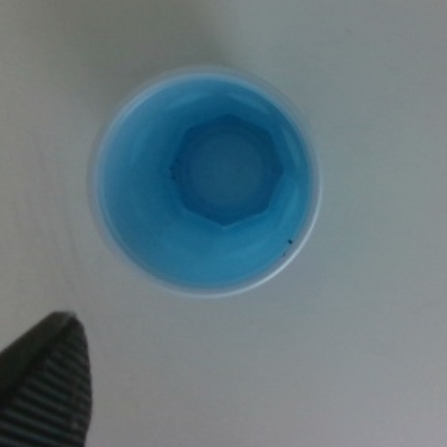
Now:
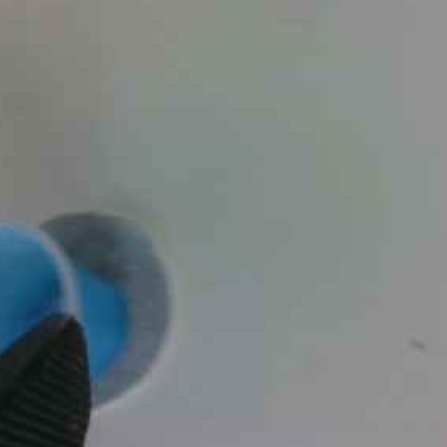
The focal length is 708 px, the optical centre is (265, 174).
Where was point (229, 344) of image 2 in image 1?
out of view
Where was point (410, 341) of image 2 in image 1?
out of view
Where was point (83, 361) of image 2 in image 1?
on the gripper
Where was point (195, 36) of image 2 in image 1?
out of view
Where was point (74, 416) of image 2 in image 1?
on the gripper
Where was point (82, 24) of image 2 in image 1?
out of view
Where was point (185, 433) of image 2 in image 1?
out of view
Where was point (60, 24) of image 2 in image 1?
out of view
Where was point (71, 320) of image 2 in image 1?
on the gripper
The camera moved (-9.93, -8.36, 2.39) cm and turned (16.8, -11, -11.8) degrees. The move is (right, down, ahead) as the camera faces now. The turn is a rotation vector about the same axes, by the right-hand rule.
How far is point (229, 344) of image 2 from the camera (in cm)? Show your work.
Same point in image 1: out of view, so can't triangulate
Estimated depth ≈ 32.0 cm
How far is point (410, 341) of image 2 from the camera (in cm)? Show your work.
Same point in image 1: out of view, so can't triangulate
Estimated depth ≈ 30.6 cm
